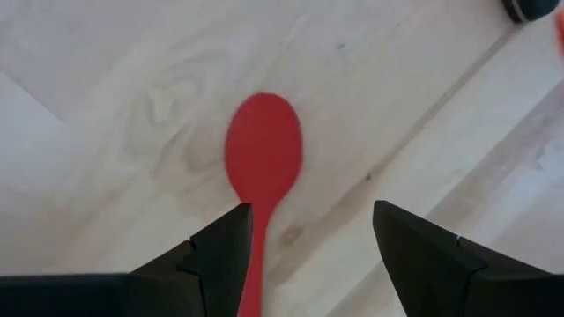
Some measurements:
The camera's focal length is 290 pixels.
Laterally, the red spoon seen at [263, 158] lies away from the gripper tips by 2.2 cm left.
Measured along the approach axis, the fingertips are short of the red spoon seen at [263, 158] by 5.0 cm.
